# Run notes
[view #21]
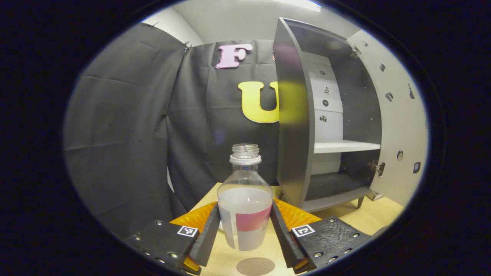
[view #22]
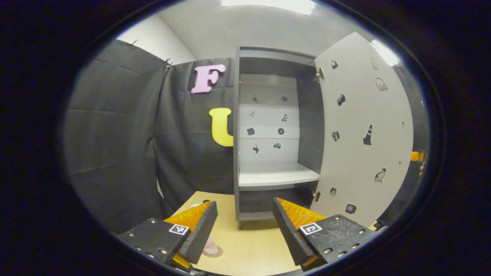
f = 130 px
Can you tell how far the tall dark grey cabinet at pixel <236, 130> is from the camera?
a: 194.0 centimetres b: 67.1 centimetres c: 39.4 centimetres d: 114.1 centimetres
c
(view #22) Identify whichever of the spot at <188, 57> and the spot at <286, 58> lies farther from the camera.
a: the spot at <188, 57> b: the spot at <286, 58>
a
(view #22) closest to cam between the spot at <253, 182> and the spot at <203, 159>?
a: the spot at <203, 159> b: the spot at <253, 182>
b
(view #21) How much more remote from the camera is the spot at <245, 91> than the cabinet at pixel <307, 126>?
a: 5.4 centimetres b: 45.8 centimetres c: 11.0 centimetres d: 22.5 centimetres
b
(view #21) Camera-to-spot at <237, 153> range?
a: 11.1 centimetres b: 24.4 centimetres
a
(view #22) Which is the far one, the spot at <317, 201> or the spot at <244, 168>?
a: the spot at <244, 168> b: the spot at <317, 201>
a
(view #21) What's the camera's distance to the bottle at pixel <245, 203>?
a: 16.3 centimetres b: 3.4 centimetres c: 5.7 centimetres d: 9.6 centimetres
d
